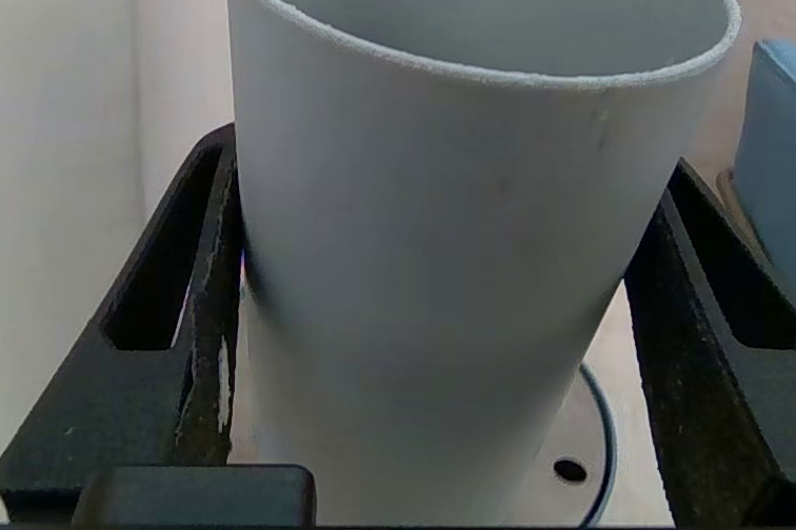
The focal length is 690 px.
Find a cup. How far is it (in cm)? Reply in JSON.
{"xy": [483, 36], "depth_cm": 13.4}
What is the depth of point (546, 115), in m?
0.071
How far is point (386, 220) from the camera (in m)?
0.081
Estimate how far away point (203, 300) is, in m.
0.087
